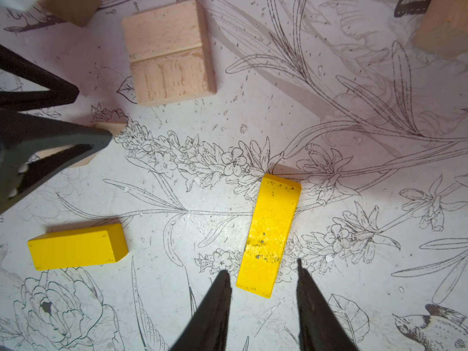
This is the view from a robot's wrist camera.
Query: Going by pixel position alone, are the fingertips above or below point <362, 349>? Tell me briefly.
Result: In the picture, the fingertips are above point <362, 349>.
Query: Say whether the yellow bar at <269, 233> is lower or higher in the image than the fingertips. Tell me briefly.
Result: In the image, the yellow bar at <269, 233> appears higher than the fingertips.
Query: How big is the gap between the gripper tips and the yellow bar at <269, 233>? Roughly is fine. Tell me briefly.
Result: 0.06m from the fingertips.
